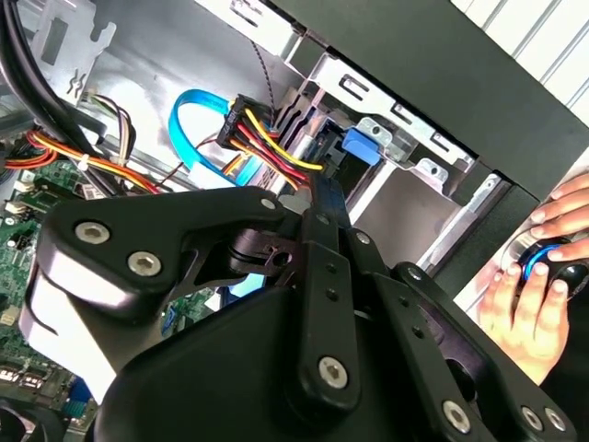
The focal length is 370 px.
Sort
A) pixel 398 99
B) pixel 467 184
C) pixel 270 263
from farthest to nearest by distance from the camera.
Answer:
pixel 467 184 > pixel 398 99 > pixel 270 263

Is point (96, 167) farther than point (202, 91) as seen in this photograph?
Yes

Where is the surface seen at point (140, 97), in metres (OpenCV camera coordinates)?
(-0.120, -0.096, 0.284)

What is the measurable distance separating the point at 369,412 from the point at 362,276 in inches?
1.72

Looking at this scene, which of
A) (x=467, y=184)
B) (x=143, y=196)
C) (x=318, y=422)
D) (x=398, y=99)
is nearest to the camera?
(x=318, y=422)

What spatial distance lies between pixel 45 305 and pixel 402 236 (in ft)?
0.659

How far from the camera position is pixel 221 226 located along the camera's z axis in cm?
9.7

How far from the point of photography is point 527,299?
1.185 ft

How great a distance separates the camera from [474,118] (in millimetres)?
144

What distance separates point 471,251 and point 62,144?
22.1cm

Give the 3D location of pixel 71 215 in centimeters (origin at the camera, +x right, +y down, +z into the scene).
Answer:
(-4.4, -0.1, 7.2)

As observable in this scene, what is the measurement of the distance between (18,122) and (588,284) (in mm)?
523

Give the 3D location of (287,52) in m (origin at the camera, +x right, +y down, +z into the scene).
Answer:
(-0.002, -0.061, 0.131)

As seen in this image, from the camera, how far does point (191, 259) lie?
3.82 inches

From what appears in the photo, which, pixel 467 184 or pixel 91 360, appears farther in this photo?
pixel 467 184

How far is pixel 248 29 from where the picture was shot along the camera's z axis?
126mm

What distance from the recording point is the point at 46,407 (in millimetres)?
335

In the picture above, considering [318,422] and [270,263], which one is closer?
[318,422]

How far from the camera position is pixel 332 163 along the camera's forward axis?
16.3cm

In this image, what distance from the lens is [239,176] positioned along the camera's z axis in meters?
0.244

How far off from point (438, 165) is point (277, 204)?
0.088 meters

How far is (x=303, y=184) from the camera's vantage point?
0.158 meters

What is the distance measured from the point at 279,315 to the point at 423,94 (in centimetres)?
10.4
